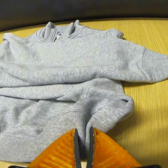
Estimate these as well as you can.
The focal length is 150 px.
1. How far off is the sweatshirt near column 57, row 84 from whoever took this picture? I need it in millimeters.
That's 257 mm.
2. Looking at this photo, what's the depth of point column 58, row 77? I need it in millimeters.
248 mm from the camera.
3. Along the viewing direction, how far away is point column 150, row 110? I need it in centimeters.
Approximately 21.8 cm.
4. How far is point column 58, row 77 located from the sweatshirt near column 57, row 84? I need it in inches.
Estimated: 0.6 in.
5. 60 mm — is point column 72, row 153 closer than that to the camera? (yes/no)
no
